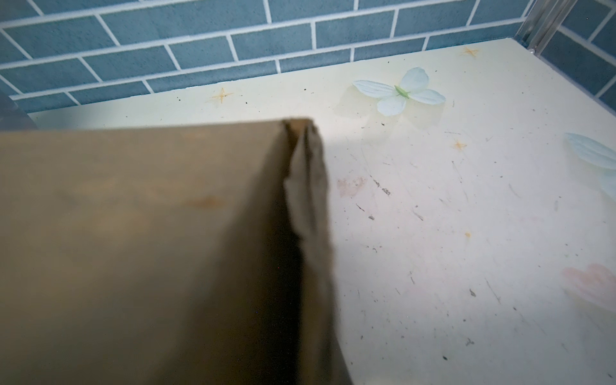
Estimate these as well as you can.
Judging by depth only, is the spot at (x=101, y=117) nearer to the viewer than the spot at (x=470, y=38)? Reply YES or NO. Answer: YES
Quick one: the spot at (x=400, y=343) or the spot at (x=452, y=132), which is farther out from the camera? Answer: the spot at (x=452, y=132)
does the spot at (x=402, y=252) exceed 4 in in distance from the camera
Reply YES or NO. Answer: YES
Along the viewing direction, how far away is the spot at (x=435, y=355)? Answer: around 5.8 in
What's the depth to the spot at (x=417, y=312)? Answer: around 6.3 in
How far off is the spot at (x=101, y=117) from the spot at (x=470, y=38)? Answer: around 23.4 in
